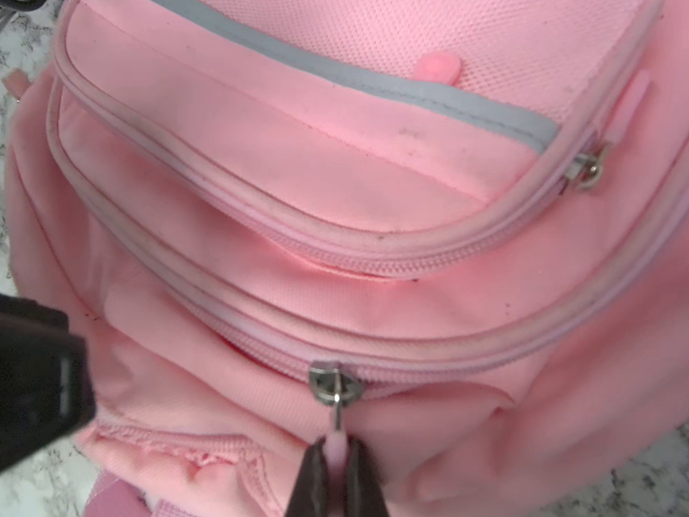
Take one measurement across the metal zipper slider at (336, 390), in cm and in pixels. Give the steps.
Physical span ~ 1.1 cm
Edge pixels: (319, 401), (356, 379)
Apparent span = sqrt((356 - 319)**2 + (401 - 379)**2) = 43 px
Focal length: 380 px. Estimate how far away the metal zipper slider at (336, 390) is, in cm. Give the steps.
Depth = focal length * physical span / apparent span = 380 * 1.1 / 43 = 9.7 cm
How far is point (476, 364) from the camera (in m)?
0.098
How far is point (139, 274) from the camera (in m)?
0.126
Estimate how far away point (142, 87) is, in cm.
13.6
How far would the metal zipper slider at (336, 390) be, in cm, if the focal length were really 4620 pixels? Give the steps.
Depth = focal length * physical span / apparent span = 4620 * 1.1 / 43 = 118.2 cm
